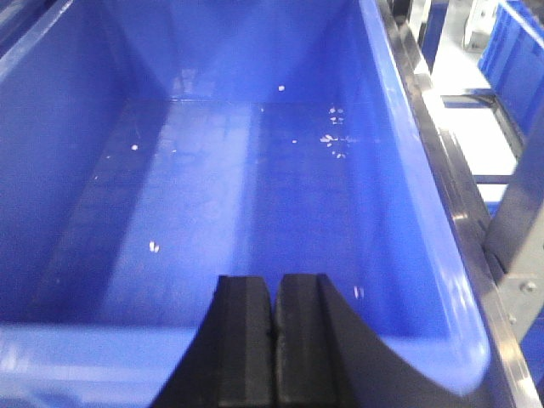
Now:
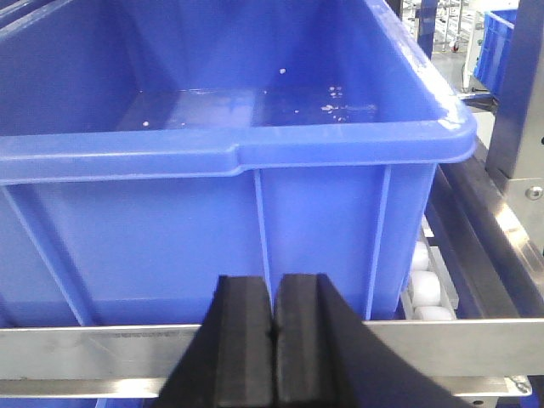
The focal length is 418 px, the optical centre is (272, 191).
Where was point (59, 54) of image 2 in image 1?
[40, 98]
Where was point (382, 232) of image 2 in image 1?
hidden
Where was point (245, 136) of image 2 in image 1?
hidden
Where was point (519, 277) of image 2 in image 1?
[503, 392]
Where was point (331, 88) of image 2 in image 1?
[332, 111]
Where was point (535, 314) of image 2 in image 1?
out of view
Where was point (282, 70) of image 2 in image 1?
[281, 88]
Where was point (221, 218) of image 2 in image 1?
hidden
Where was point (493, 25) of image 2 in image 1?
[505, 19]
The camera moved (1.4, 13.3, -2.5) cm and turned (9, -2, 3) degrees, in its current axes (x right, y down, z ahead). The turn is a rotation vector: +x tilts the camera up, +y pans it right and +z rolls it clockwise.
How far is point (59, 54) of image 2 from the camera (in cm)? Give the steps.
Match in image 1: (40, 98)
Lens distortion: small
Without the rotation = (40, 98) rotated by (-9, 2, -3) degrees = (60, 177)
Parallax in y = 177 - 54 = 123 px
Pixels from centre = 177 - 191 = -14 px
Depth = (focal length * move down - pixels from centre * move ahead) / parallax = (418 * 13.3 - (-14) * (-2.5)) / 123 = (5559.4 - 35) / 123 = 5524.4 / 123 = 44.9 cm
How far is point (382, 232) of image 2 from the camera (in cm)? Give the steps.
Match in image 1: hidden, so can't triangulate
Depth by eye ~ 25.3 cm
